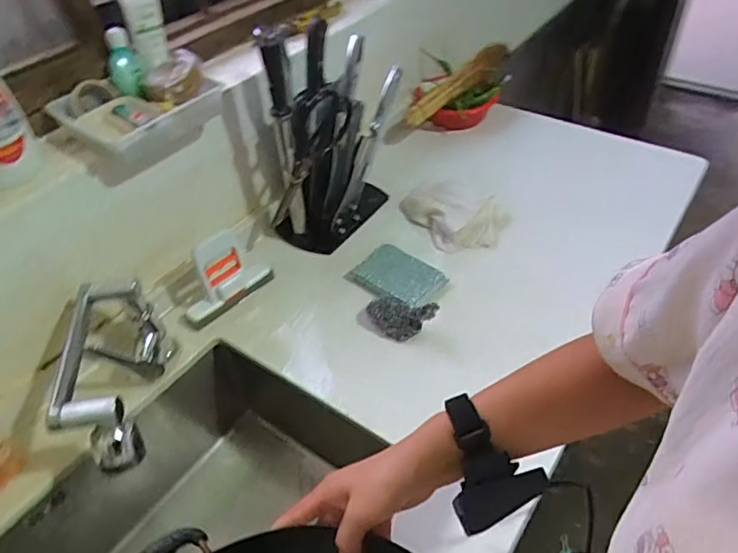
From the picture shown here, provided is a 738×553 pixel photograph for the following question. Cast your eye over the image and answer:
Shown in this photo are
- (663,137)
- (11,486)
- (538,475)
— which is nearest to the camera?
(538,475)

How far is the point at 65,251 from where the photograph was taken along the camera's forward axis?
2.399 ft

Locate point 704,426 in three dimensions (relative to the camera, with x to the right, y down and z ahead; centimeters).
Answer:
(17.1, 7.7, 27.2)

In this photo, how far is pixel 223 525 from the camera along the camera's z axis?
834mm

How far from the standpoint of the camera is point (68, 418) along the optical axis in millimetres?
579

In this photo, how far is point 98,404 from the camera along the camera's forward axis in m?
0.586

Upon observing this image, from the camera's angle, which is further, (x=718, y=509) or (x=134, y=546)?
(x=134, y=546)

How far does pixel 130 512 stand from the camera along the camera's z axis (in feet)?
2.696

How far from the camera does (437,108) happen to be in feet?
3.699

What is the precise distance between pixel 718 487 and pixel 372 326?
56.7 centimetres

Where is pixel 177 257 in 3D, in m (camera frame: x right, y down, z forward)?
(-0.300, -0.031, 0.882)

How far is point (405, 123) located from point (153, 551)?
857 mm

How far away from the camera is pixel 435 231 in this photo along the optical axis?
93.2 cm

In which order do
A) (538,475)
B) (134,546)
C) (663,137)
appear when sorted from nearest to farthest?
(538,475) → (134,546) → (663,137)

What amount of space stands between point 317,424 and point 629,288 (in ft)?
1.983

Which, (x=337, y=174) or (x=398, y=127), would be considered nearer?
(x=337, y=174)

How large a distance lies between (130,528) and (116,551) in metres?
0.035

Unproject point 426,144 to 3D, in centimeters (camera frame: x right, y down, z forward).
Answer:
(11.9, -27.4, 113.4)

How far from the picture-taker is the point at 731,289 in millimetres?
248

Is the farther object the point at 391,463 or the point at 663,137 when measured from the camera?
the point at 663,137

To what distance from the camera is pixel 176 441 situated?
832 mm

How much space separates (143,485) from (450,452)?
1.889ft

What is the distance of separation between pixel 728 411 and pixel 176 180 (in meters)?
0.779
